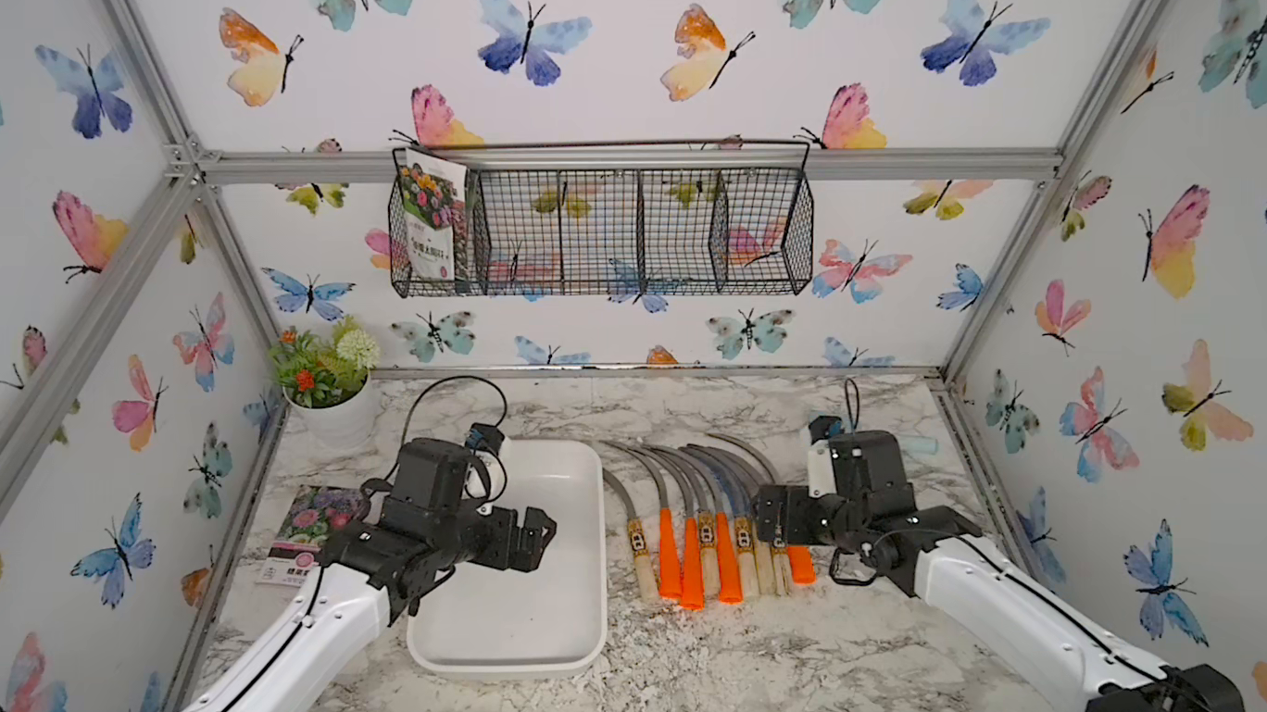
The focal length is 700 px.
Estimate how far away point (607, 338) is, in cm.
124.1
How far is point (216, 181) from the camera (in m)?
0.956
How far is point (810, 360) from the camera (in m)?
1.274
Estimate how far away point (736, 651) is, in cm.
91.5
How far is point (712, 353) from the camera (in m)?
1.258
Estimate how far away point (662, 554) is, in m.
0.998
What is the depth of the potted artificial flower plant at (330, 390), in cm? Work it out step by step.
Actual span ≈ 18.4 cm
Edge pixels: (322, 333), (339, 448)
Apparent span = √((339 − 322)² + (448 − 333)²) = 116 px
Distance = focal length × actual span ÷ apparent span = 700 × 18.4 ÷ 116 = 111.0 cm
